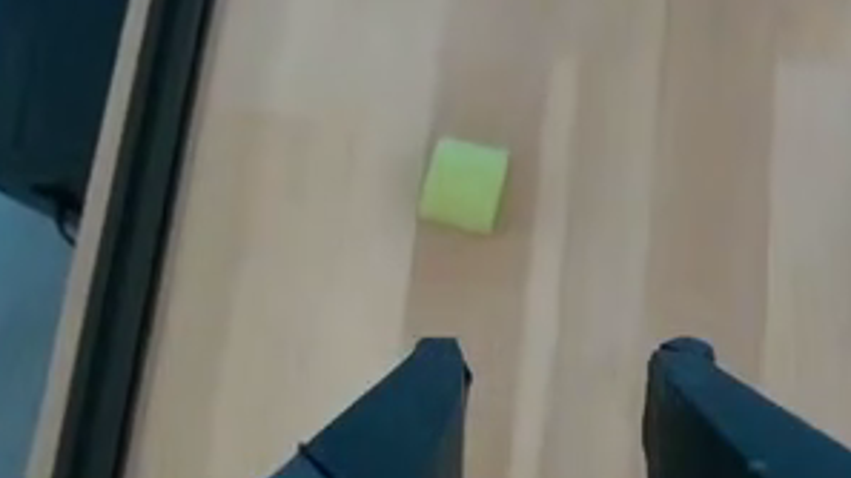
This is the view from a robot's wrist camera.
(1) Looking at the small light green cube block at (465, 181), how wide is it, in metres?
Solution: I'd estimate 0.032 metres.
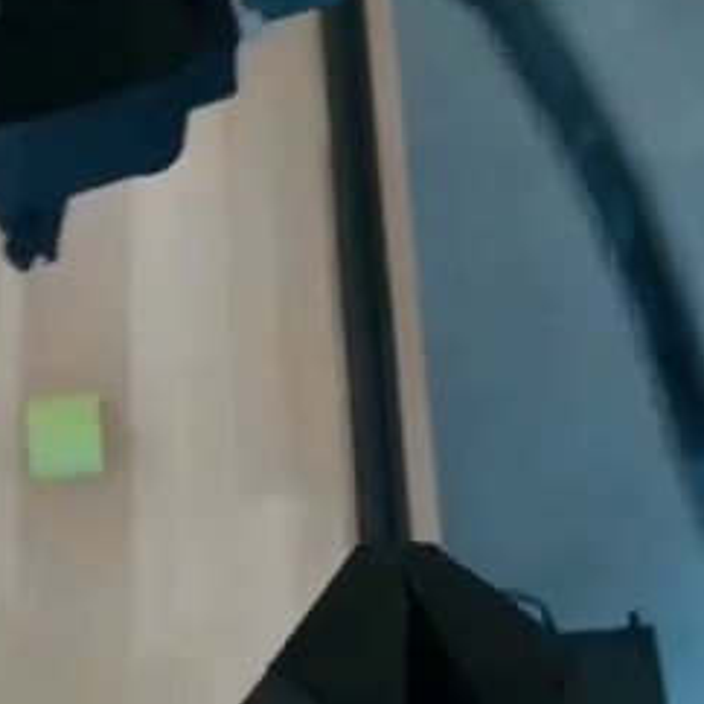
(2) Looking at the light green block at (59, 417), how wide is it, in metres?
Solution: I'd estimate 0.033 metres.
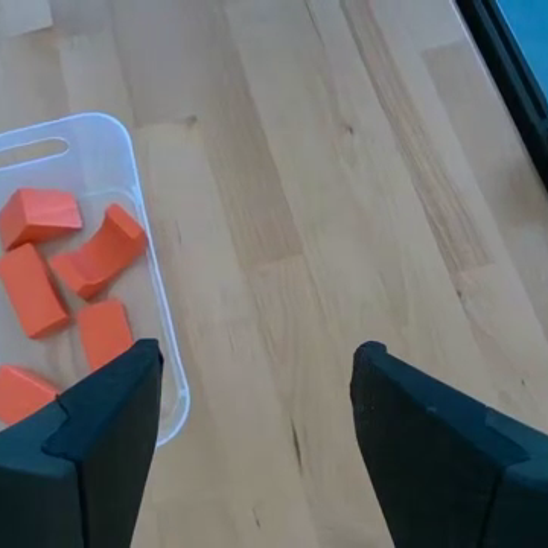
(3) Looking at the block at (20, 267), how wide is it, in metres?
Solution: I'd estimate 0.030 metres.
